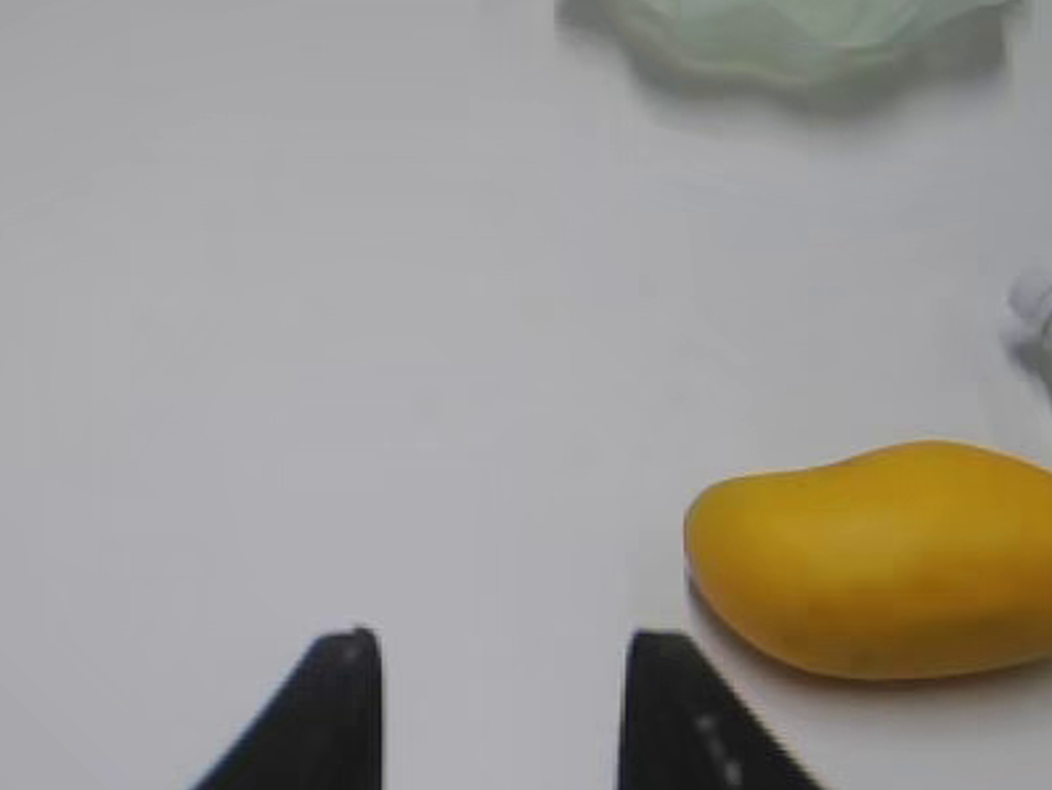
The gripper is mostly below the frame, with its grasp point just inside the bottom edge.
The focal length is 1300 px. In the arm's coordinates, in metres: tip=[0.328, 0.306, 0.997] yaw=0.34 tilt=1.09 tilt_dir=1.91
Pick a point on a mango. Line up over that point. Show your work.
Mango: at (926, 558)
Going straight down, the gripper lands: below the image
Offset right in the image ≈ 0.114 m
Offset up in the image ≈ 0.140 m
Image right, in the arm's axes = (cos(yaw), sin(yaw)) = (cos(0.34), sin(0.34)) = (0.943, 0.333)
Image up, in the arm's axes = (-sin(yaw), cos(yaw)) = (-0.333, 0.943)
Move = offset right · image right + offset up · image up = 0.114 · (0.943, 0.333) + 0.140 · (-0.333, 0.943) = (0.061, 0.170) m
New position = tip + move = (0.328, 0.306) + (0.061, 0.170) = (0.389, 0.476) m
Length of the move = √(0.061² + 0.170²) = 0.181 m
Lined up before the move (within 0.02 m)? 0.181 ≥ 0.02, so no
